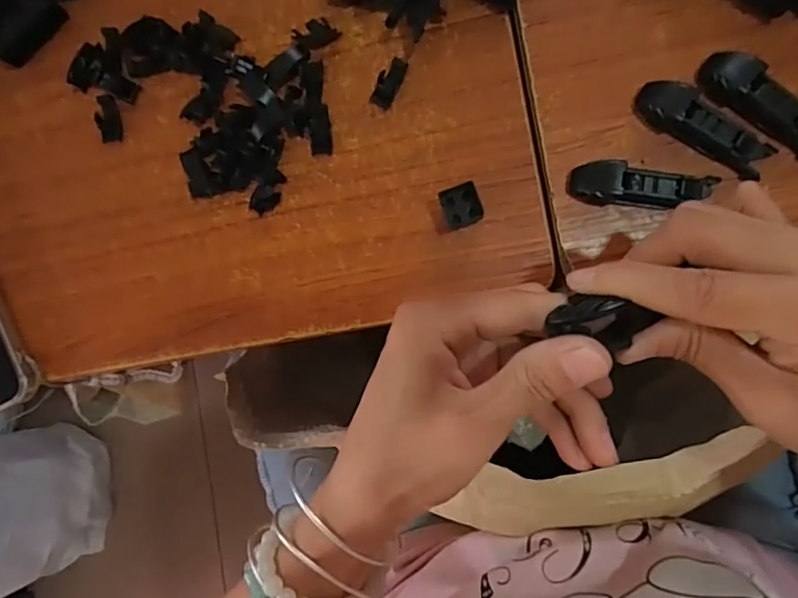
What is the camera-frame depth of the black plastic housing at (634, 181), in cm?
28.3
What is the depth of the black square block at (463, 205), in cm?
29.1
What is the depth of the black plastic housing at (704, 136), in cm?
28.0
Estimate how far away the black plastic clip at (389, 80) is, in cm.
30.2
